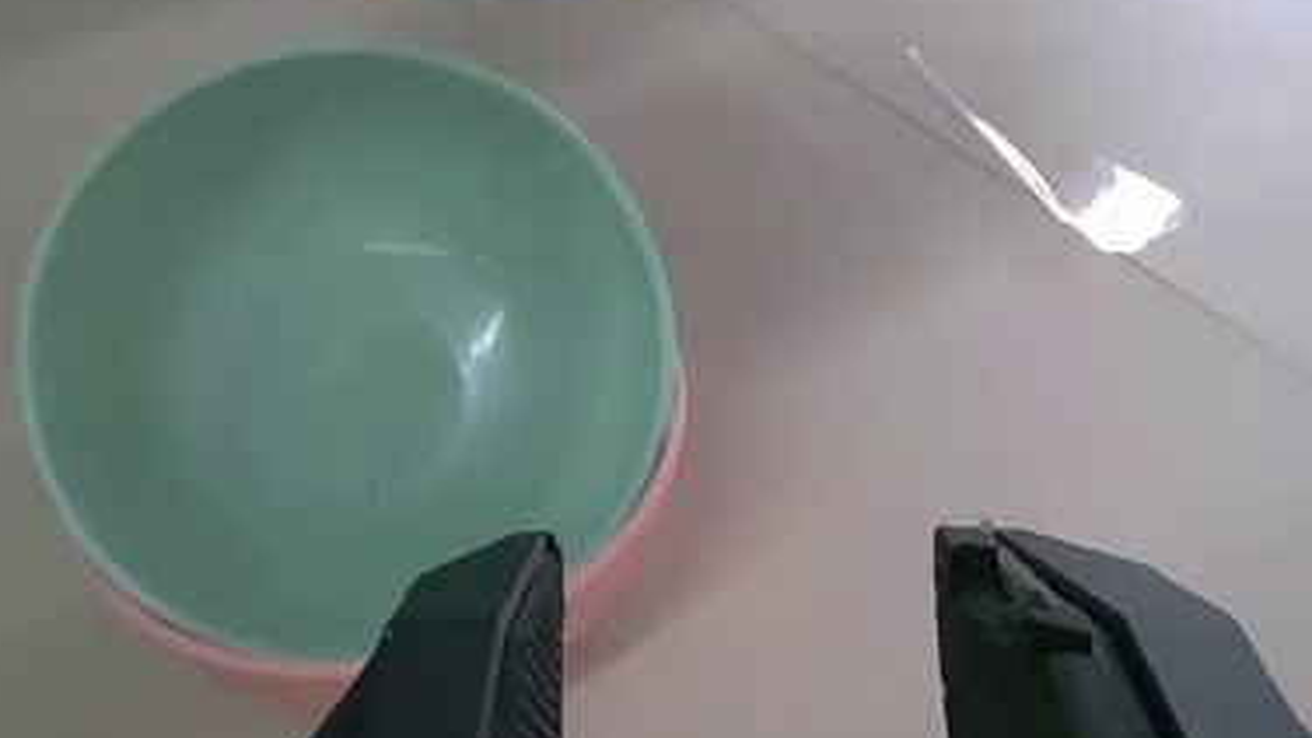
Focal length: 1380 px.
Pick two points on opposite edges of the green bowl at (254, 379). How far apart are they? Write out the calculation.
Physical span ~ 12.3 cm
Opposite edges: (40, 468), (642, 221)
Apparent span = sqrt((642 - 40)**2 + (468 - 221)**2) = 651 px
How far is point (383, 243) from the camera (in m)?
0.301
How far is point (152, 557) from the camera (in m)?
0.261
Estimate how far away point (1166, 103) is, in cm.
43.2
